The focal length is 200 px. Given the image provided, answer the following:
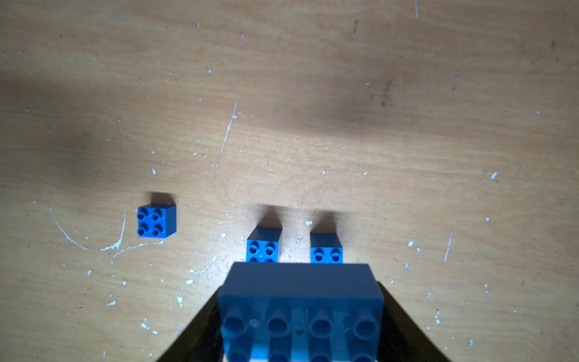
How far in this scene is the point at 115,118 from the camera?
0.23m

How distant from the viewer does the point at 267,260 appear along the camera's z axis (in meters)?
0.20

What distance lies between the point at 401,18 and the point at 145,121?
0.984ft

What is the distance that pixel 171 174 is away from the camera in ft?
0.78

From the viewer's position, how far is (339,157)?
0.23 meters

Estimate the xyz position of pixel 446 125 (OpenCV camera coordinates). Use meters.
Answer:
(0.164, -0.054, 0.218)

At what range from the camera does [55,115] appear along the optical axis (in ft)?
0.78

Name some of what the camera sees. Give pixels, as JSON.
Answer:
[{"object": "longer light blue brick", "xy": [301, 310]}]

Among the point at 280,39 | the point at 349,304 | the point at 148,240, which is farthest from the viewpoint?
the point at 148,240

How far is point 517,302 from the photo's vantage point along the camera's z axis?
228 millimetres

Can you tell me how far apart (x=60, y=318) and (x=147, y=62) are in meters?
0.32

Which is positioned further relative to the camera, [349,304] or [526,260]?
[526,260]

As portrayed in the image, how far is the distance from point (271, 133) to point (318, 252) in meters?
0.13

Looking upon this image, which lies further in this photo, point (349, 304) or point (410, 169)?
point (410, 169)

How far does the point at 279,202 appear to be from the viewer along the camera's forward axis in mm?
233

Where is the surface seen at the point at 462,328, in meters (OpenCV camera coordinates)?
(0.196, 0.161, 0.234)

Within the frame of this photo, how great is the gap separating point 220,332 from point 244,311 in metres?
0.01

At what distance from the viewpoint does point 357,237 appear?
0.23 m
